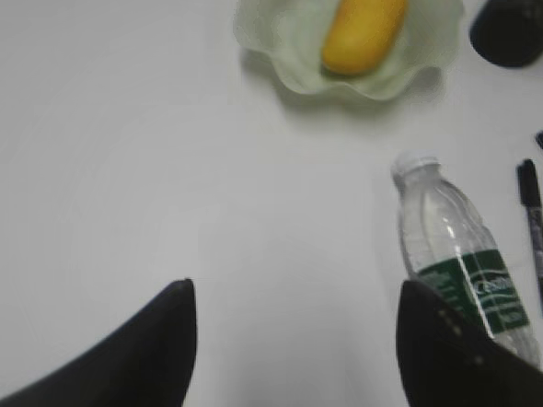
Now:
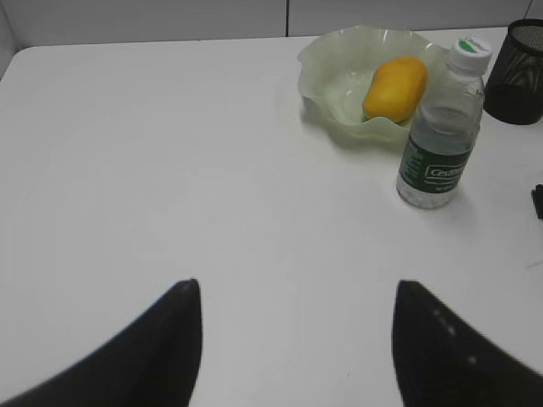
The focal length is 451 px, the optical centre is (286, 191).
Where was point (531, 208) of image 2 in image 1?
[515, 189]
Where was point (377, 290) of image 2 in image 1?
[332, 316]
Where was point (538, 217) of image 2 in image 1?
[522, 203]
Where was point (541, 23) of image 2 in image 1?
out of view
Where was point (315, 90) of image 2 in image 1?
[260, 26]
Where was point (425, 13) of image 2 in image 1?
out of view
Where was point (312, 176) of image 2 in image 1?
[258, 156]
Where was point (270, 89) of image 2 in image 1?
[203, 19]
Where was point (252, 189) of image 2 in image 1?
[182, 179]
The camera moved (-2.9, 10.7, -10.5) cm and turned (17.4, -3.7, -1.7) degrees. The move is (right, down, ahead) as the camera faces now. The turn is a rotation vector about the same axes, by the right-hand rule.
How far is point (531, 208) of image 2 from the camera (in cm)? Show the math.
Same point in image 1: (515, 189)
Lens distortion: small
Corrected for the turn = (515, 189) rotated by (-17.4, 3.7, 1.7) degrees = (564, 341)
Shift in y = 341 - 208 = 133 px
Pixels from centre = 341 - 191 = 150 px
Depth = (focal length · move down - pixels from centre · move ahead) / shift = (451 · 10.7 - 150 · (-10.5)) / 133 = (4825.7 - (-1575)) / 133 = 6400.7 / 133 = 48.1 cm
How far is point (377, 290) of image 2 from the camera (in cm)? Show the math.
Same point in image 1: (332, 316)
Lens distortion: small
Corrected for the turn = (332, 316) rotated by (-17.4, 3.7, 1.7) degrees = (364, 487)
Shift in y = 487 - 290 = 197 px
Pixels from centre = 487 - 191 = 296 px
Depth = (focal length · move down - pixels from centre · move ahead) / shift = (451 · 10.7 - 296 · (-10.5)) / 197 = (4825.7 - (-3108)) / 197 = 7933.7 / 197 = 40.3 cm
